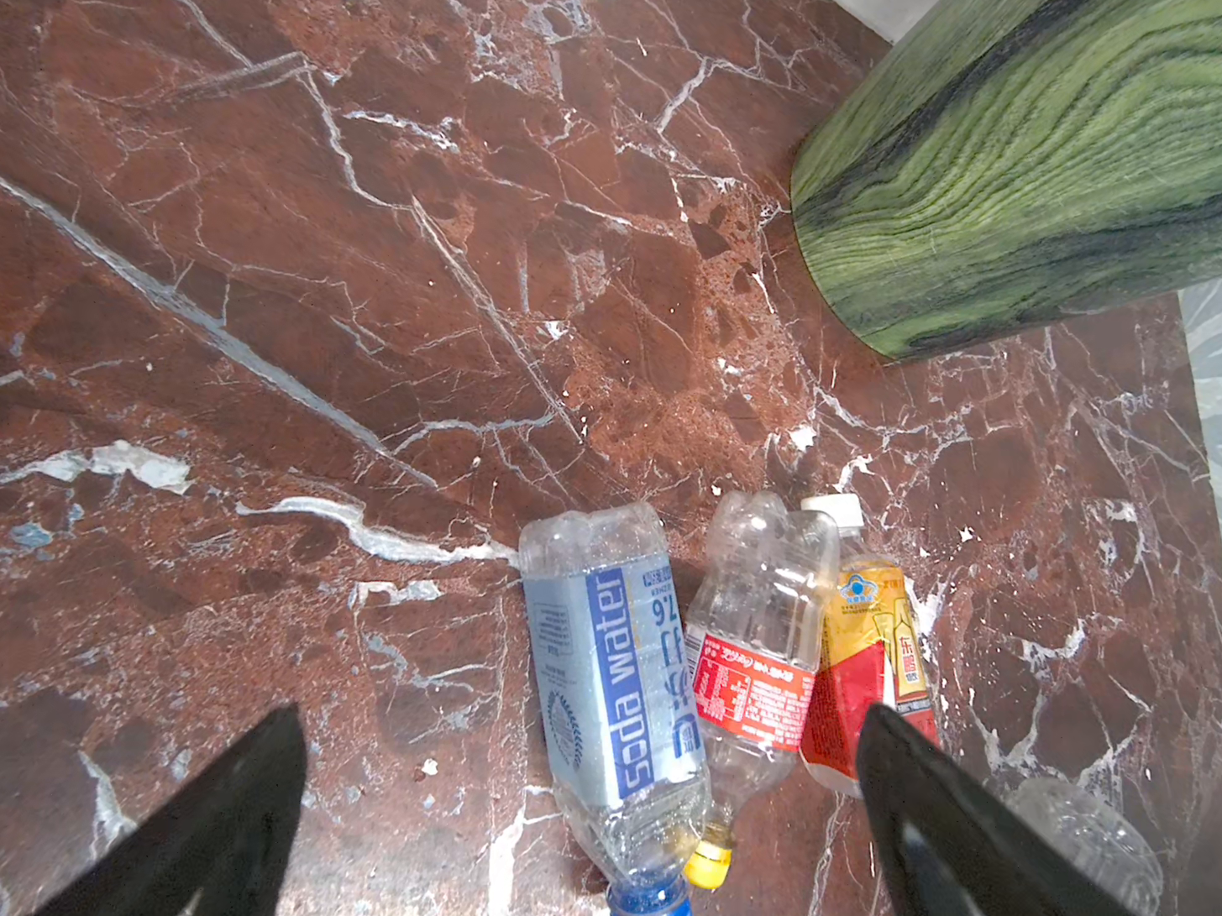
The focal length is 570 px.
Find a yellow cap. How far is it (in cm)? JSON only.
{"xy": [709, 865], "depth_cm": 24.1}
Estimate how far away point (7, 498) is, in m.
0.194
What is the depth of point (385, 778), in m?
0.223
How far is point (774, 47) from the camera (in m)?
0.430
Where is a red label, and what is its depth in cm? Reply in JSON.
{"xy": [753, 693], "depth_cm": 23.8}
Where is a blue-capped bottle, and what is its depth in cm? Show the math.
Pixel: (596, 567)
Endpoints: (545, 732), (694, 707)
Size in pixels = sqrt((694 - 545)**2 + (732 - 707)**2) = 151 px
Physical size ~ 6.0 cm
Depth = focal length * physical size / size in pixels = 570 * 6.0 / 151 = 22.6 cm
